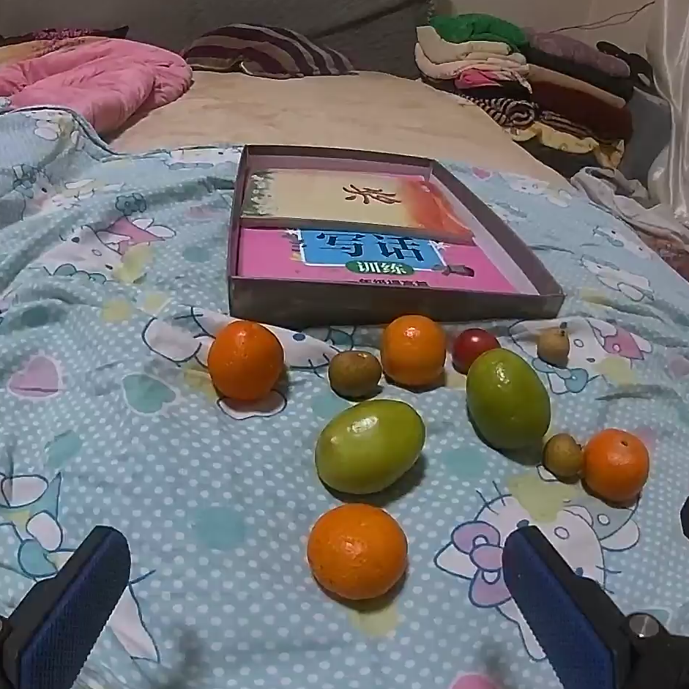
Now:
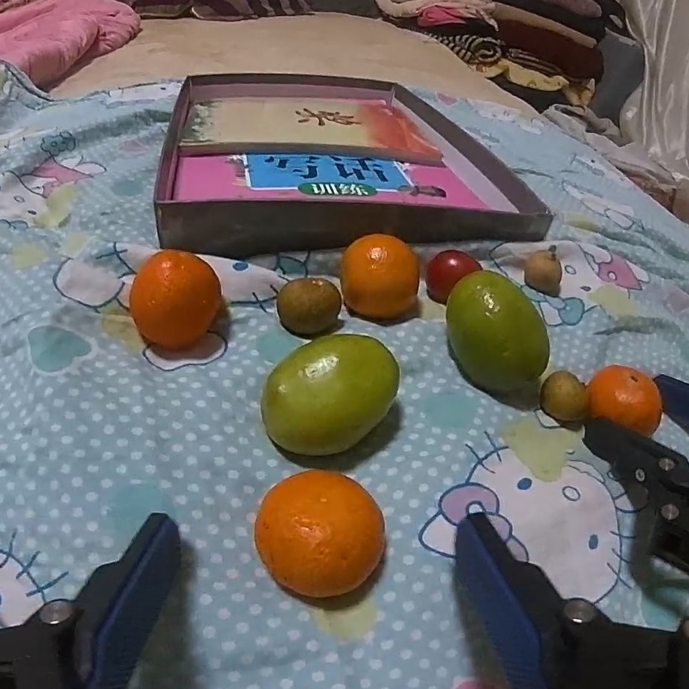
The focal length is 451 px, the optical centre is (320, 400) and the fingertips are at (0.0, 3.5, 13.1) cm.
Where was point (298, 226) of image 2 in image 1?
[347, 304]
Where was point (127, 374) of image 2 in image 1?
[207, 420]
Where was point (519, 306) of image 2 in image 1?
[526, 379]
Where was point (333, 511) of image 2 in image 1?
[370, 533]
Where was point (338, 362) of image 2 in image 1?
[378, 421]
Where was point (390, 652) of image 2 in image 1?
[407, 647]
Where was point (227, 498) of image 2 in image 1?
[285, 522]
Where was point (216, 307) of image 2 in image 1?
[279, 370]
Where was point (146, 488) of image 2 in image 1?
[223, 509]
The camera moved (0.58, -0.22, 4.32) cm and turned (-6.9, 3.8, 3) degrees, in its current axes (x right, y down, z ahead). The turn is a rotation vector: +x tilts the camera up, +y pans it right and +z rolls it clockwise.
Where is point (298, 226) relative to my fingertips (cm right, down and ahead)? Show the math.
Same point in image 1: (347, 304)
Lens distortion: too large to triangulate
Estimated depth ≈ 20.7 cm
Right of the camera ≈ -1.1 cm
Down from the camera ≈ -8.4 cm
Offset = (right, down, depth) − fingertips = (-1.1, -8.4, 20.7) − (0.0, 3.5, 13.1) = (-1.1, -11.9, 7.6) cm
Between the fingers? no
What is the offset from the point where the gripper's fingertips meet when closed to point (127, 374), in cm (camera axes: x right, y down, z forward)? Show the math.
Same point in image 1: (207, 420)
Lens distortion: too large to triangulate
Estimated depth ≈ 15.6 cm
Right of the camera ≈ -7.2 cm
Down from the camera ≈ -1.0 cm
Offset = (right, down, depth) − fingertips = (-7.2, -1.0, 15.6) − (0.0, 3.5, 13.1) = (-7.2, -4.5, 2.5) cm
Between the fingers? no
